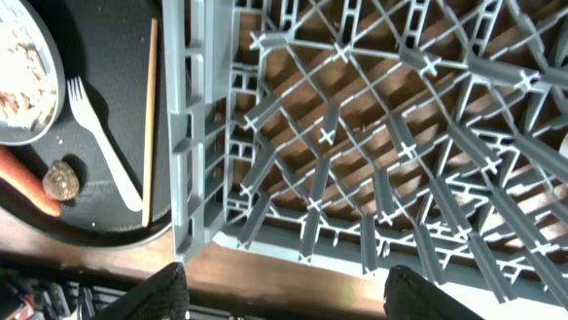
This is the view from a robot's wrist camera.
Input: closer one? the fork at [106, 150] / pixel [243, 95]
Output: Pixel [243, 95]
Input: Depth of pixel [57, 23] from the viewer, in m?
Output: 0.319 metres
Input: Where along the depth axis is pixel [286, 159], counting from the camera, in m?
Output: 0.326 metres
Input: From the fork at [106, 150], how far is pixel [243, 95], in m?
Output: 0.184 metres
